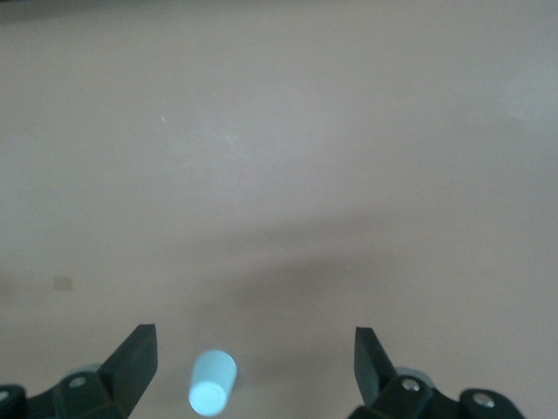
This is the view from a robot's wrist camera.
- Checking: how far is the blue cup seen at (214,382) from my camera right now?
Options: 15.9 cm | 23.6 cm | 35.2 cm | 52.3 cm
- 52.3 cm
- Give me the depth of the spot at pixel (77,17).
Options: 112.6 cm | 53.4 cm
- 53.4 cm
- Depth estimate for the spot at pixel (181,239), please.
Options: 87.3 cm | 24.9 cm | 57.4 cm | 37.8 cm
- 57.4 cm
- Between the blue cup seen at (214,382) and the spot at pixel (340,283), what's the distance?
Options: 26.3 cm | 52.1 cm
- 26.3 cm
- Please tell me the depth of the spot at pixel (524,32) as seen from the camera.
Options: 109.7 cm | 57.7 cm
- 57.7 cm
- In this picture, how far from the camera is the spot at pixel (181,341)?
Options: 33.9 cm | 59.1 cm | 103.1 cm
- 59.1 cm
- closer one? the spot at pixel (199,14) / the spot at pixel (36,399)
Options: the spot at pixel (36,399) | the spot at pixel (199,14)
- the spot at pixel (36,399)
